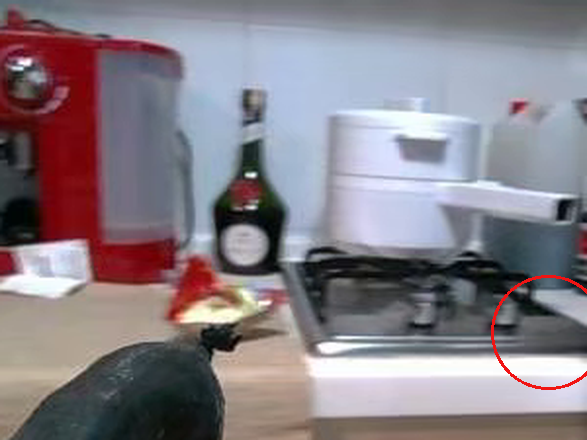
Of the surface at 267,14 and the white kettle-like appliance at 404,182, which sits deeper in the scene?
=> The surface at 267,14.
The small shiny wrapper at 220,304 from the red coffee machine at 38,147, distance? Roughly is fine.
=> 35 cm.
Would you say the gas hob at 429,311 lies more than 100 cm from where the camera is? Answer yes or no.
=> No.
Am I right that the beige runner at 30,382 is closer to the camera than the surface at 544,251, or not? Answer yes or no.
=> Yes.
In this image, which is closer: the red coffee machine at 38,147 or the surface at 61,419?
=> The surface at 61,419.
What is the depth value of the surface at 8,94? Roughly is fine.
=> 92 cm.
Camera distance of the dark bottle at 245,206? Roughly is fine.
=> 105 cm.
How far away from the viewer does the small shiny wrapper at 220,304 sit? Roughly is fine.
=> 70 cm.
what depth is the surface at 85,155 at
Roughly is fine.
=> 93 cm.
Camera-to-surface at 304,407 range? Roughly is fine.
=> 60 cm.
